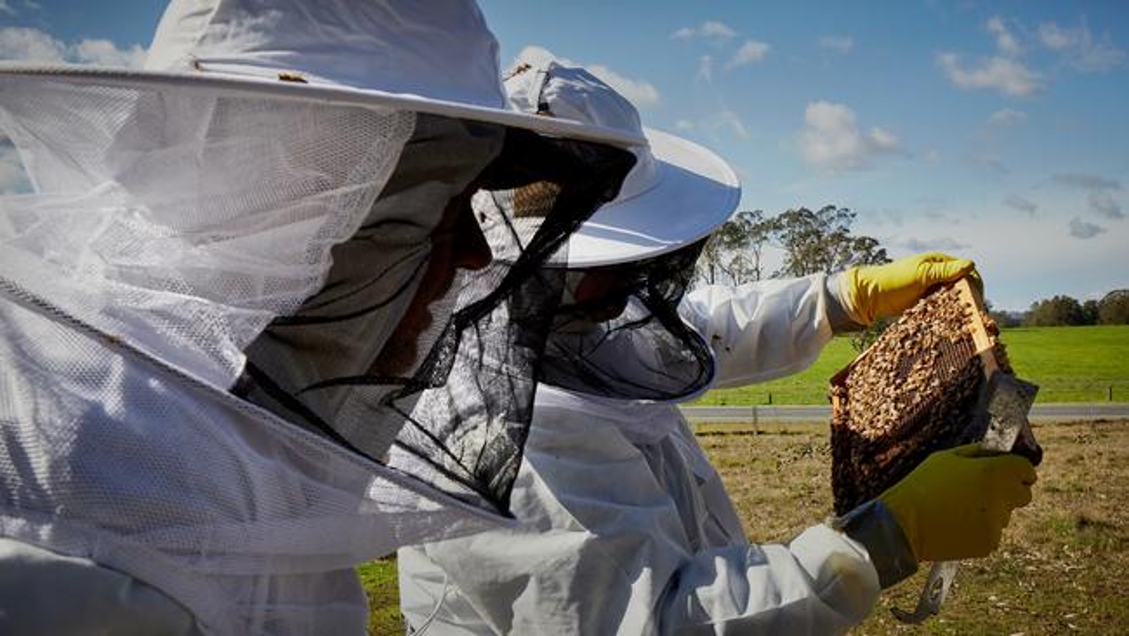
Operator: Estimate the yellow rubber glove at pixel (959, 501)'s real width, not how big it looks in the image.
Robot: 0.4 feet.
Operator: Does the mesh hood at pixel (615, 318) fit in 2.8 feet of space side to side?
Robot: Yes.
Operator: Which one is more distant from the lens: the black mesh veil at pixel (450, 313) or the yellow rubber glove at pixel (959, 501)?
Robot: The yellow rubber glove.
